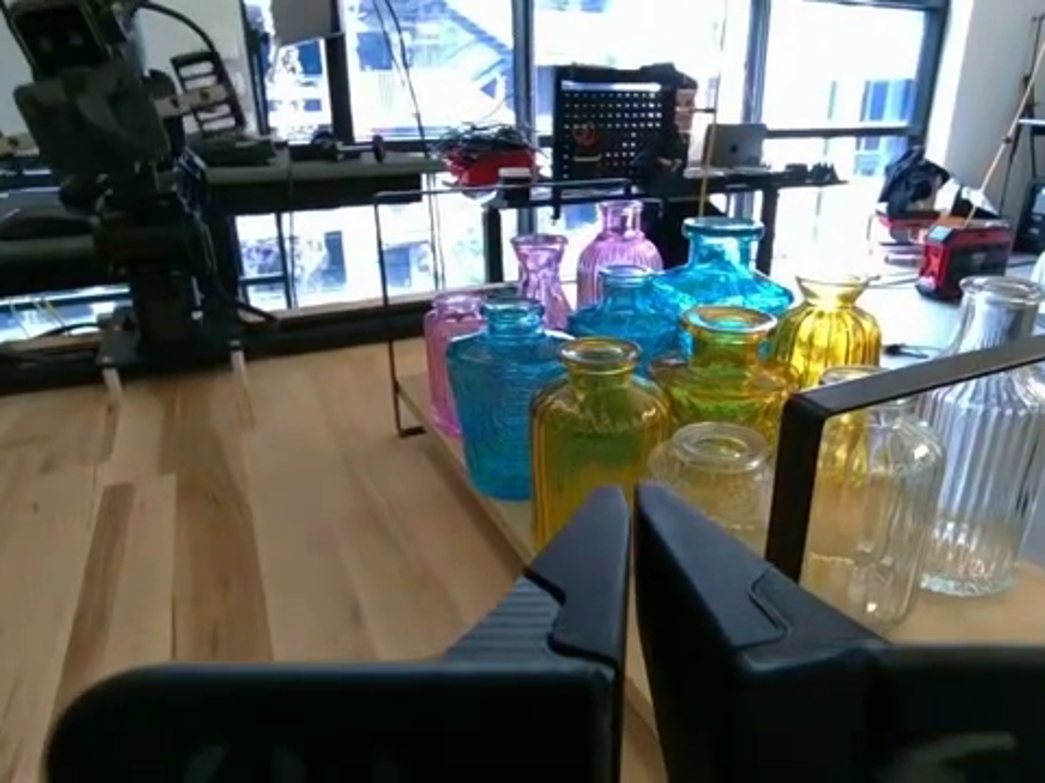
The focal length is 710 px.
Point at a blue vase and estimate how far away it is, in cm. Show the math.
Position in the image: (501, 359)
Opposite edges: (472, 480), (524, 298)
Span in pixels = sqrt((524 - 472)^2 + (480 - 298)^2) = 189 px
Actual span: about 10.2 cm
Distance from the camera = focal length * actual span / span in pixels = 710 * 10.2 / 189 = 38.3 cm
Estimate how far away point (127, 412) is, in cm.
58.8
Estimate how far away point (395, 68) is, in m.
3.348
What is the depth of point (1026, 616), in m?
0.294
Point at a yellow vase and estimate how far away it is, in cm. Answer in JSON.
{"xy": [826, 333], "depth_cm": 35.7}
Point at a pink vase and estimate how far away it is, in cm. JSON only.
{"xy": [619, 249], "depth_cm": 48.6}
